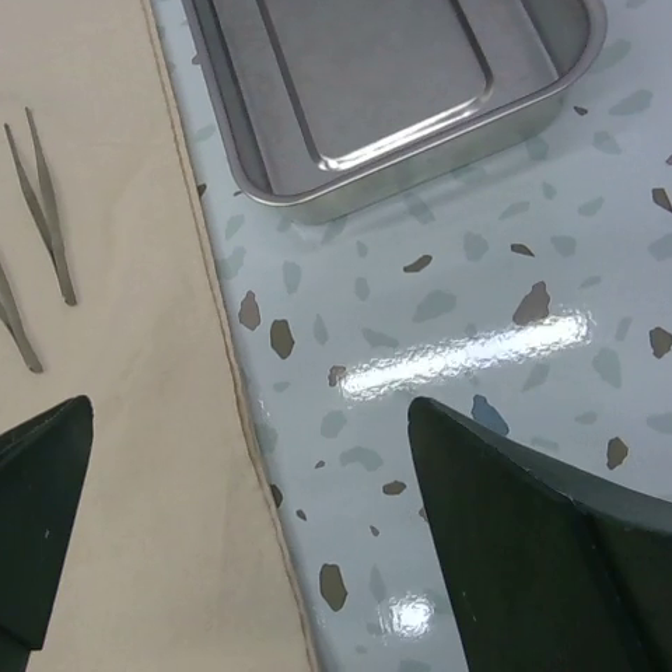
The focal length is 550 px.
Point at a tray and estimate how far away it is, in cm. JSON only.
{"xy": [350, 101], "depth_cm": 28.3}
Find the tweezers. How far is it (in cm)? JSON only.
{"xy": [45, 217], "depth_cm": 34.1}
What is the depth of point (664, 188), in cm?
22.8
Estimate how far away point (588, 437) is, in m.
0.223
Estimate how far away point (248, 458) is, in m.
0.271
